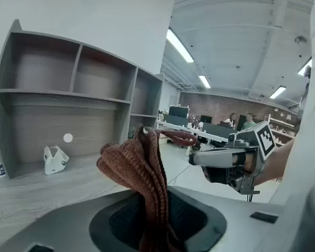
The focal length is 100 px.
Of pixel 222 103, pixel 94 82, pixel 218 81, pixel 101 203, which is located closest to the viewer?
pixel 101 203

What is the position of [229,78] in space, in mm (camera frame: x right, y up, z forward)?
(2844, 1937, 3370)

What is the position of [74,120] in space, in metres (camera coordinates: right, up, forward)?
(-0.447, 0.041, 0.461)

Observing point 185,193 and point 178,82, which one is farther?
point 178,82

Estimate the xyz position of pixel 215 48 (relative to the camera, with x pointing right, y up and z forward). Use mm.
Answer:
(1502, 2060, 2142)

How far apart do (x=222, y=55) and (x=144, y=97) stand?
3018 millimetres

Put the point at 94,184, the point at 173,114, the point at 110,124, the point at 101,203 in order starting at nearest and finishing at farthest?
the point at 101,203, the point at 94,184, the point at 110,124, the point at 173,114

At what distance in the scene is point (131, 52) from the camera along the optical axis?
2.076ft

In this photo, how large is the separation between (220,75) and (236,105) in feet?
6.27

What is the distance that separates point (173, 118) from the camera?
2.92 meters

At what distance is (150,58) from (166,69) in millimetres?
3410

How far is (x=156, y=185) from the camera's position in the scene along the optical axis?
77 millimetres

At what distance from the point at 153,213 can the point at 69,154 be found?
63.3 cm

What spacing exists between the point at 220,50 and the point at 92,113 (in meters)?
3.25

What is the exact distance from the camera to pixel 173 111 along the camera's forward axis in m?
2.99

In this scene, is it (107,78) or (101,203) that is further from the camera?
(107,78)

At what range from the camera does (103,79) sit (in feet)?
1.77

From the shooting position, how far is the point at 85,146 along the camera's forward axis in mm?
528

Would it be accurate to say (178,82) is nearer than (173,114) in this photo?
No

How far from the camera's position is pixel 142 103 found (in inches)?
32.52

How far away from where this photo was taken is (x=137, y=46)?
65.8cm

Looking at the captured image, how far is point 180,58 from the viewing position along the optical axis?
10.011ft

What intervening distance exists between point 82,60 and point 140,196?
2.176 ft
